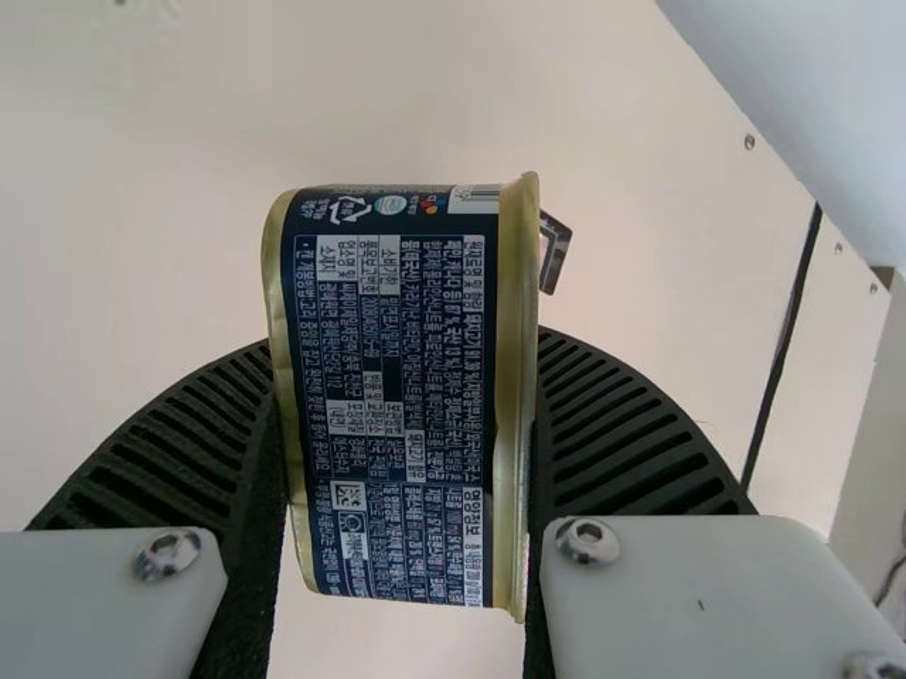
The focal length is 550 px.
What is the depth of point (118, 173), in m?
0.214
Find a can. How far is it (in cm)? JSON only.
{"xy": [401, 289], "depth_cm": 9.6}
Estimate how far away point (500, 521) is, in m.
0.104
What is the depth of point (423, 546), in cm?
10.9
